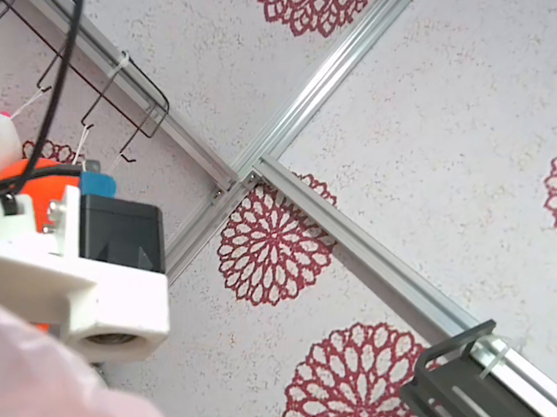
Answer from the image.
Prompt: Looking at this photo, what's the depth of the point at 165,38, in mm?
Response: 646 mm.

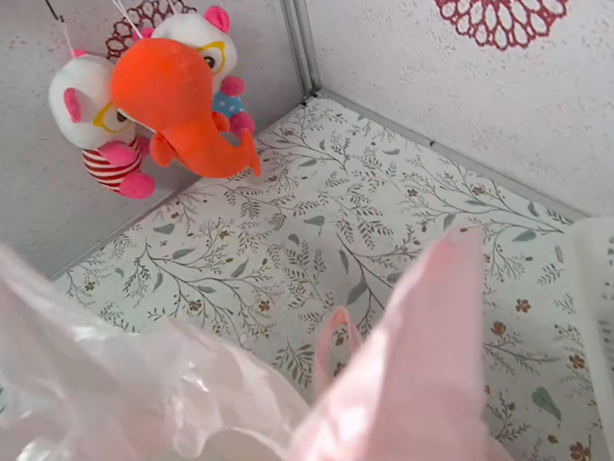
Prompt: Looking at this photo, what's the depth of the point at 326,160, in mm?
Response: 756 mm.

